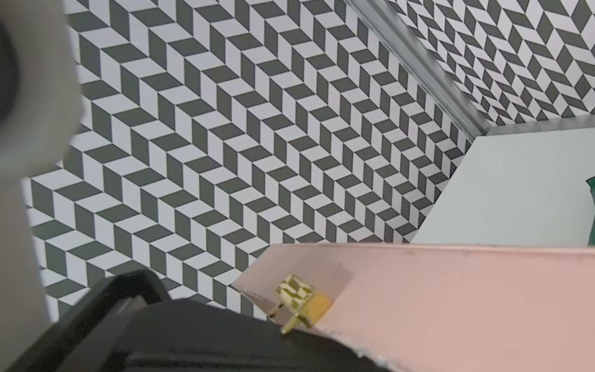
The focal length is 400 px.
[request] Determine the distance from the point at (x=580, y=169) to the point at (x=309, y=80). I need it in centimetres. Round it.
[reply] 38
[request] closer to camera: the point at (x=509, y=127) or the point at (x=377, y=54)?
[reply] point at (x=509, y=127)
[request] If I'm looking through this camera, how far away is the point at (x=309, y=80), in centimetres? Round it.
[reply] 61
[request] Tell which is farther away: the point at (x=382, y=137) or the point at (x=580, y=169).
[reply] point at (x=382, y=137)
